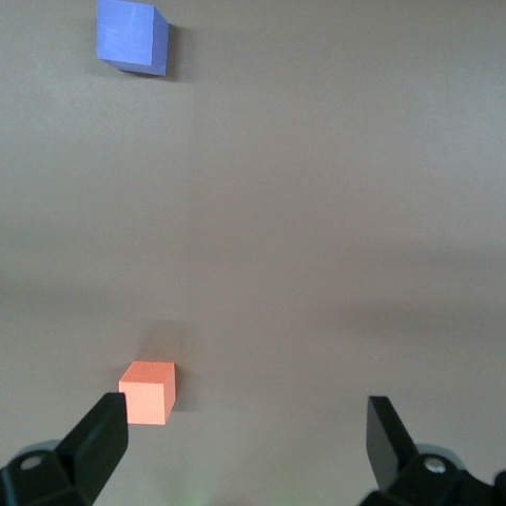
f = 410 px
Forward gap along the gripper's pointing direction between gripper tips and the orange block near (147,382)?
36.8 cm from the fingertips.
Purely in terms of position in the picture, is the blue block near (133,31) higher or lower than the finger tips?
The blue block near (133,31) is higher in the picture.
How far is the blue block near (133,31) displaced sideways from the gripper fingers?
Around 14.2 cm left.
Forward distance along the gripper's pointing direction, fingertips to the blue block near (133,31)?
30.6 cm from the fingertips.
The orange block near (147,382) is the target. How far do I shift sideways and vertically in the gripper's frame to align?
You'd move 16.1 cm left and 15.5 cm down.
